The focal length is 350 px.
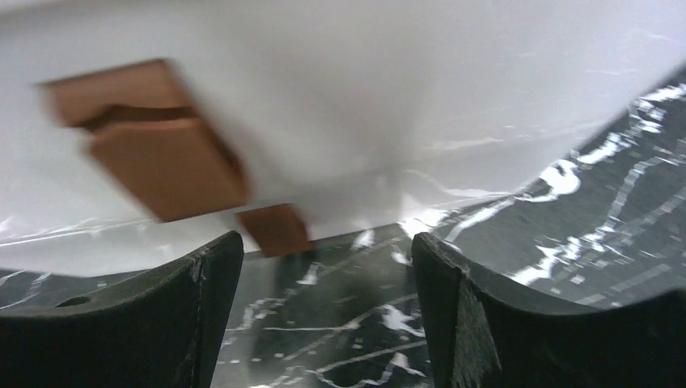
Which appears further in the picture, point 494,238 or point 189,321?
point 494,238

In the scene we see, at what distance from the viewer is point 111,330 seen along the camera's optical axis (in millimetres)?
64

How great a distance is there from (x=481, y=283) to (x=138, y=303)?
79 millimetres

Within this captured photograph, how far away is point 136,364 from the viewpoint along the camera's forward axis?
0.236ft

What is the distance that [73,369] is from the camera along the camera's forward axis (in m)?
0.06

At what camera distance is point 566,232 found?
0.17m

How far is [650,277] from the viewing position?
16.2 centimetres

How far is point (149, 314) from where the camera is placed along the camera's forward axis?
0.252 ft

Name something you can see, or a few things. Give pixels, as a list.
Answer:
- lowest knob (275, 229)

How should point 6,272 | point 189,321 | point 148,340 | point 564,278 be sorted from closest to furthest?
point 148,340 → point 189,321 → point 564,278 → point 6,272

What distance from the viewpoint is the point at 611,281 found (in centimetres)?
16.3

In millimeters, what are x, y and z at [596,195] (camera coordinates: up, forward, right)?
(1, 176, 128)

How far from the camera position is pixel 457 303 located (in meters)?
0.09

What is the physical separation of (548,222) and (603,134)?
60 mm

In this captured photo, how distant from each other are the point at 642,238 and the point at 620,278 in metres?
0.02

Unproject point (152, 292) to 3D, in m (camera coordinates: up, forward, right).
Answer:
(-0.022, 0.081, -0.044)

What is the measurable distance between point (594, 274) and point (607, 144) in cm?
7.1

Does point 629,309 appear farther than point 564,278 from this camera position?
No
